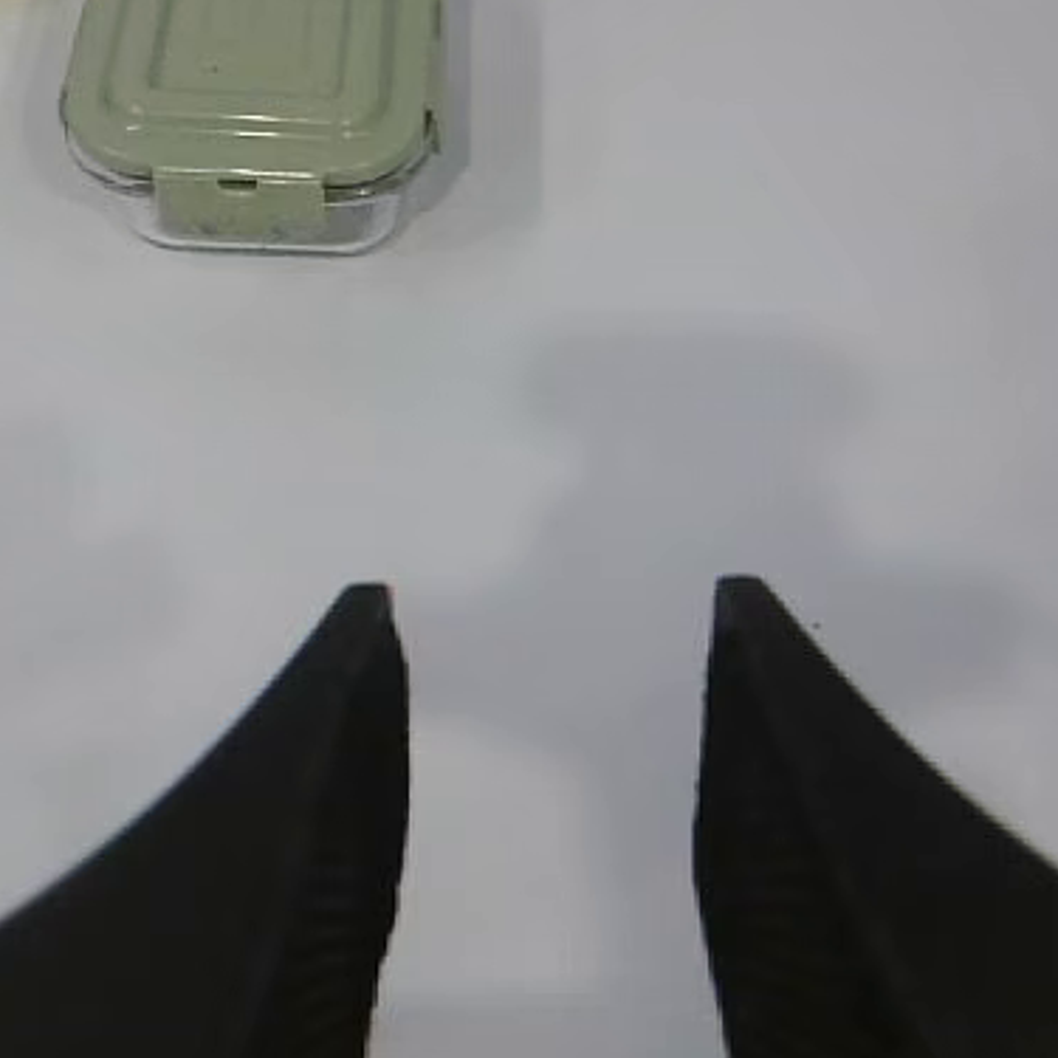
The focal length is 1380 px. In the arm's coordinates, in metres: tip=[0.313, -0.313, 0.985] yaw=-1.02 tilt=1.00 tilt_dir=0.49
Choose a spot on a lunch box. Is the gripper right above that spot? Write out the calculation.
Lunch box: at (258, 46)
Going straight down, the gripper lands at: (433, 1048)
Offset right in the image ~ -0.062 m
Offset up in the image ~ 0.258 m
Image right, in the arm's axes = (cos(yaw), sin(yaw)) = (cos(-1.02), sin(-1.02)) = (0.523, -0.852)
Image up, in the arm's axes = (-sin(yaw), cos(yaw)) = (0.852, 0.523)
Move = offset right * image right + offset up * image up = -0.062 * (0.523, -0.852) + 0.258 * (0.852, 0.523) = (0.187, 0.188) m
New position = tip + move = (0.313, -0.313) + (0.187, 0.188) = (0.500, -0.125) m
Distance to move = sqrt(0.187**2 + 0.188**2) = 0.265 m
Lined up (within 0.02 m)? 0.265 >= 0.02, so no
